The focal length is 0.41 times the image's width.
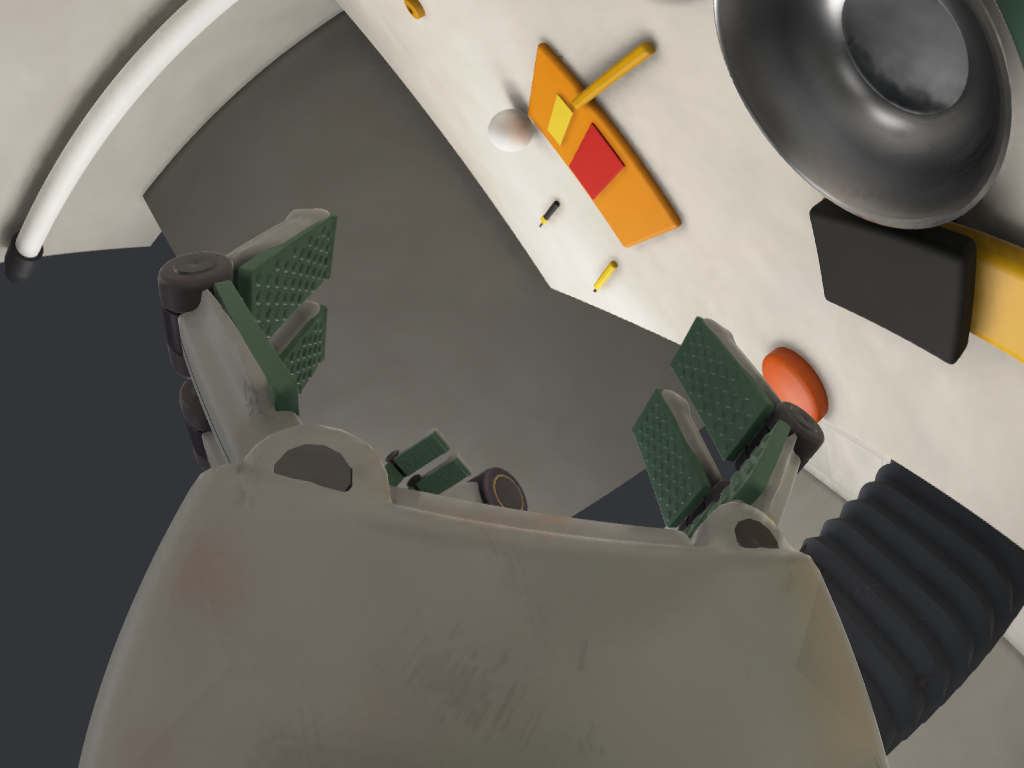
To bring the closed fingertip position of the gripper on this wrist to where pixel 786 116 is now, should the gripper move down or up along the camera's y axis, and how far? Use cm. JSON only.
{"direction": "up", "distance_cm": 8.2}

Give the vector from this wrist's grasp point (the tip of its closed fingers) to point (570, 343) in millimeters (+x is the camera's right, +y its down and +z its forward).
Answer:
(229, -142, 1484)

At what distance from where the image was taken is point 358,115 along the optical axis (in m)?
1.259

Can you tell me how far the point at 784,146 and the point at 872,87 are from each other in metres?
0.051

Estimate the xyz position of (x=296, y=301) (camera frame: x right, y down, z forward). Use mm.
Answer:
(-53, -20, 92)

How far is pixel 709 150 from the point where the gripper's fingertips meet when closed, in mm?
210

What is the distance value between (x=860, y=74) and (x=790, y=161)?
54 mm

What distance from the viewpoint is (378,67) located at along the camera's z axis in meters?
1.204

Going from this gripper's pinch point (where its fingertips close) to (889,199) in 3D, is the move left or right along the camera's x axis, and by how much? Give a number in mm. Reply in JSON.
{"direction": "right", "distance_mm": 123}

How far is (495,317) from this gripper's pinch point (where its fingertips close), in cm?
144.4

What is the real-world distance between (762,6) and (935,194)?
0.275ft

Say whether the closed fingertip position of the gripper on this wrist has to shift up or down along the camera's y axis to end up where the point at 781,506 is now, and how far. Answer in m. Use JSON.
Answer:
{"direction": "down", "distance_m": 0.039}

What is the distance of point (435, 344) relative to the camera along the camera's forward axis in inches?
61.35

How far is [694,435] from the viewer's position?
0.122 meters

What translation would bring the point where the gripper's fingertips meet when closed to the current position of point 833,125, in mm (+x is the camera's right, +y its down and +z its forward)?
(122, -81, -26)

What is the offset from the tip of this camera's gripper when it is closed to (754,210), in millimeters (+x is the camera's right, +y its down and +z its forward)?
(157, -96, 93)

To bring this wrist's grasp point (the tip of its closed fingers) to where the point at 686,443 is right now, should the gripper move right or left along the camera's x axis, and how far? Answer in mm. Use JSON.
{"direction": "right", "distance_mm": 55}

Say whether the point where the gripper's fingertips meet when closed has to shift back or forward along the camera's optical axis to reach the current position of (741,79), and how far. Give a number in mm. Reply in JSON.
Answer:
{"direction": "back", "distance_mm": 24}

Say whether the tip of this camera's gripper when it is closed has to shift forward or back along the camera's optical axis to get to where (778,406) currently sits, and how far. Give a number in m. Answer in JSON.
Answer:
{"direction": "back", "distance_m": 0.039}

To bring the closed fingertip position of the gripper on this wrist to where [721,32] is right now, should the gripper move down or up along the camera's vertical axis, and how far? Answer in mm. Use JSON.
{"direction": "up", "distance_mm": 102}
